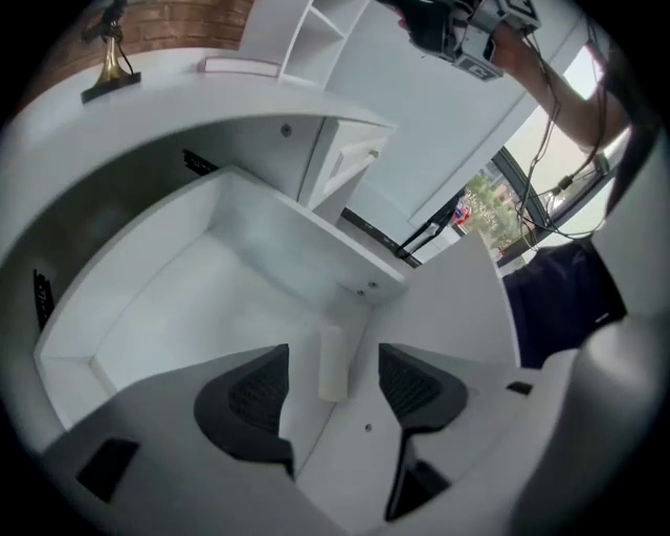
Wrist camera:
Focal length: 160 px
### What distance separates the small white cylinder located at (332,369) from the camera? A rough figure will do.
18 cm or so.

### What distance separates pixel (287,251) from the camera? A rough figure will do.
24 cm or so.

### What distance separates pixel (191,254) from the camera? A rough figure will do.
18 cm or so.

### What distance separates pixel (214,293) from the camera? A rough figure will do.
17 cm or so.

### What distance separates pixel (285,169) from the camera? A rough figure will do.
18 cm or so.

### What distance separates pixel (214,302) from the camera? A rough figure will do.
17 cm or so.

